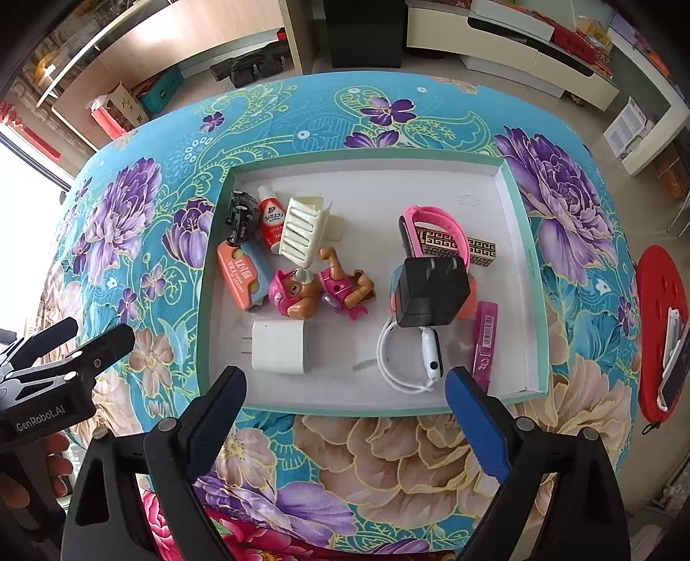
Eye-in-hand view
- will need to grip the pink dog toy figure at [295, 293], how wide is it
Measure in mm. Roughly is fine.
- 38 millimeters
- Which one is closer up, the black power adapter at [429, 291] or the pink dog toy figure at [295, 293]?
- the black power adapter
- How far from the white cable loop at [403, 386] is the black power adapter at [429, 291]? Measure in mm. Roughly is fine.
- 91 millimeters
